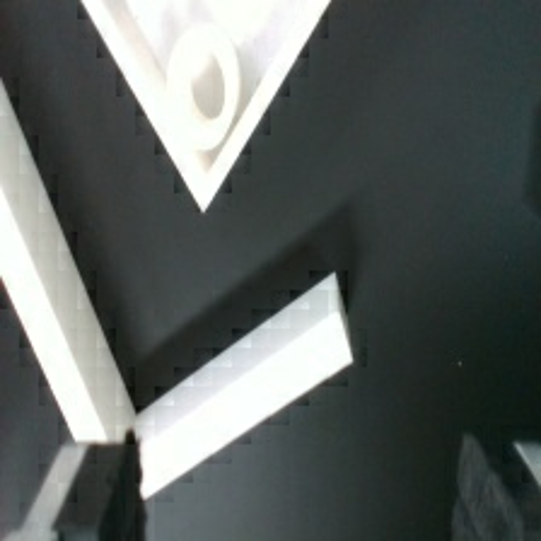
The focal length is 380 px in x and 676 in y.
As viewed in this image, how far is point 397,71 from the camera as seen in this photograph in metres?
0.208

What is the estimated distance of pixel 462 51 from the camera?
204 millimetres

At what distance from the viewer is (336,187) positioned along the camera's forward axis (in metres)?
0.224

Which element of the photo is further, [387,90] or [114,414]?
[114,414]

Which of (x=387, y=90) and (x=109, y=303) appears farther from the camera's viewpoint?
(x=109, y=303)

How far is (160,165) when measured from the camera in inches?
8.92

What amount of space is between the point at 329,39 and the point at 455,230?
0.321ft

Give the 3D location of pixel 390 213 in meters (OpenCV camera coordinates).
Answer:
(0.068, -0.018, 0.226)

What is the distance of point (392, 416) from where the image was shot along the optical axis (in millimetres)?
257

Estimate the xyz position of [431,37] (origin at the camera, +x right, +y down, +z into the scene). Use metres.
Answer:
(0.083, -0.068, 0.203)

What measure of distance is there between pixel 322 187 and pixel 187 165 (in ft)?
0.258

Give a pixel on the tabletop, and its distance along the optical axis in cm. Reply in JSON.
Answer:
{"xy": [406, 220], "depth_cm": 22.6}

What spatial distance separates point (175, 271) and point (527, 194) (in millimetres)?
211

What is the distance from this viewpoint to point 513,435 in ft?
0.834

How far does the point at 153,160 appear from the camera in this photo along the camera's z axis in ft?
0.743

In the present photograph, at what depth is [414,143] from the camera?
216 mm

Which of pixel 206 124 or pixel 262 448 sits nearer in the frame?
pixel 206 124

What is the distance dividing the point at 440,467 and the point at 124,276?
0.224m
